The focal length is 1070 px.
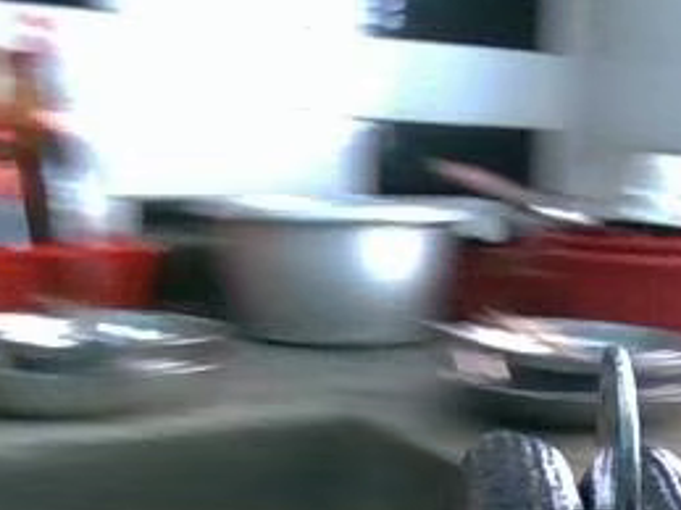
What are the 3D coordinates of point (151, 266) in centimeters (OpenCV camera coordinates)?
(-16.5, 1.3, 98.0)

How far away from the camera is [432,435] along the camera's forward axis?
2.121ft

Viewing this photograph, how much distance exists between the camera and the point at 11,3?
3.770ft

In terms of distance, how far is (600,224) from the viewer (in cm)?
91.4

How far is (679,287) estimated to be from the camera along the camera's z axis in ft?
2.827

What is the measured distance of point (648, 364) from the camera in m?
0.637

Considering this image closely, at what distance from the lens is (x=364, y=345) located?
942 mm

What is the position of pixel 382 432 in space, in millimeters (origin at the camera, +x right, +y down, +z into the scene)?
(26, 112, 672)

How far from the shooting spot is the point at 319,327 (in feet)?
3.076

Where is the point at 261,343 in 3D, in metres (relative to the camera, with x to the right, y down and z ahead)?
(-0.068, 0.079, 0.957)

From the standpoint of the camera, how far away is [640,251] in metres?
0.870

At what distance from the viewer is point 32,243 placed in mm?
969
